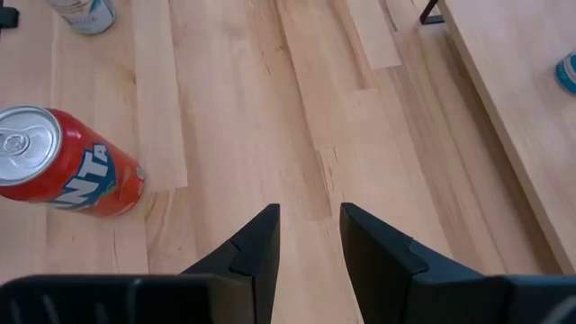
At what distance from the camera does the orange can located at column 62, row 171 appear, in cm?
18.6 cm
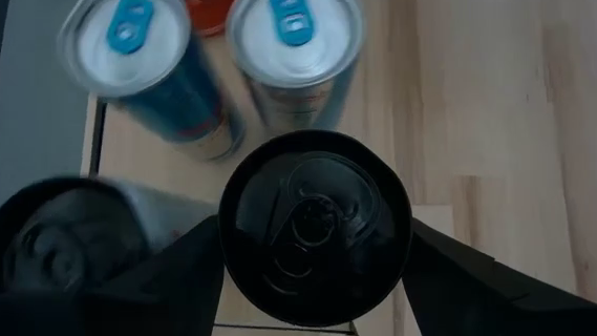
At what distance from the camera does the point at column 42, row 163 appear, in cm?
113.5 cm
